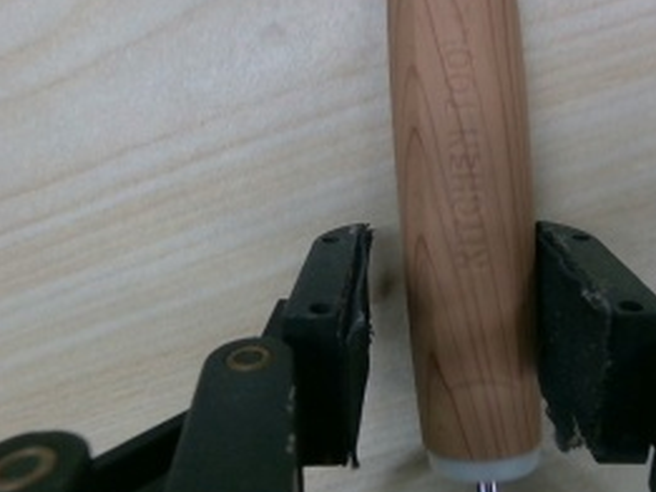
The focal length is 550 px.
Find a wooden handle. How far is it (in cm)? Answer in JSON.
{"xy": [463, 174], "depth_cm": 8.8}
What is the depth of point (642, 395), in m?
0.072
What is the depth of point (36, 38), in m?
0.119
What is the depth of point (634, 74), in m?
0.114
